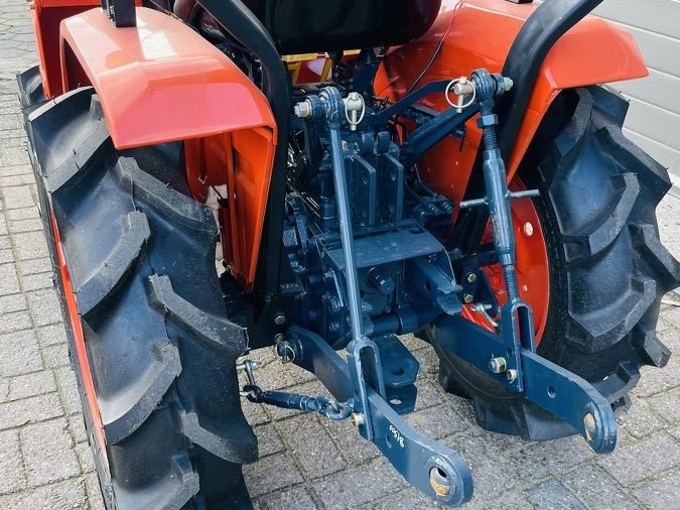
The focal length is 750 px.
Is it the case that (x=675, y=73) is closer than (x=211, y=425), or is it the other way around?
(x=211, y=425)

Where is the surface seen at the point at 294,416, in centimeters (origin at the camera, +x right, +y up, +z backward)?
(-15, -54, -250)

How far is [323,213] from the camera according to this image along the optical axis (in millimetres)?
2070

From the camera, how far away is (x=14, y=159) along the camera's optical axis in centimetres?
439

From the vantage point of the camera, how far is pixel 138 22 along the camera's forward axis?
187 cm

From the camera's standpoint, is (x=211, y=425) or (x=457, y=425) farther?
(x=457, y=425)

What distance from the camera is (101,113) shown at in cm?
182

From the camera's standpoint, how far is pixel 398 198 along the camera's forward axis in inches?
81.7

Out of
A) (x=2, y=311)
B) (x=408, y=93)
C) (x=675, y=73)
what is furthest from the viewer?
(x=675, y=73)

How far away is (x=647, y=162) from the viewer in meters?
1.99

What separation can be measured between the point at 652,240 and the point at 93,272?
1399mm

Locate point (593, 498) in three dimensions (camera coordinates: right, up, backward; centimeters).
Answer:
(76, -73, -220)

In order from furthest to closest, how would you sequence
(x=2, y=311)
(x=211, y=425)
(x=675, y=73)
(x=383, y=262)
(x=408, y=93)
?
(x=675, y=73) → (x=2, y=311) → (x=408, y=93) → (x=383, y=262) → (x=211, y=425)

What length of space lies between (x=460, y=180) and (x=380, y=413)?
80 cm

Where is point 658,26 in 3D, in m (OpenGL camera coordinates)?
(1.77, 1.27, -4.16)

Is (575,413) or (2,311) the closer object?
(575,413)

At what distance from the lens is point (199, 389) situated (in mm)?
1625

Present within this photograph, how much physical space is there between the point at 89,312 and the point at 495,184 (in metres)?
0.96

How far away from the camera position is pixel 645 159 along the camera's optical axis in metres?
2.00

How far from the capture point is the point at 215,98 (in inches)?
61.3

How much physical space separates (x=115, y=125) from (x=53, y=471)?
127 centimetres

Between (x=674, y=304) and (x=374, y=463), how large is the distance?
1.69 meters

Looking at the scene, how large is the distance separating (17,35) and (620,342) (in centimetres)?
646
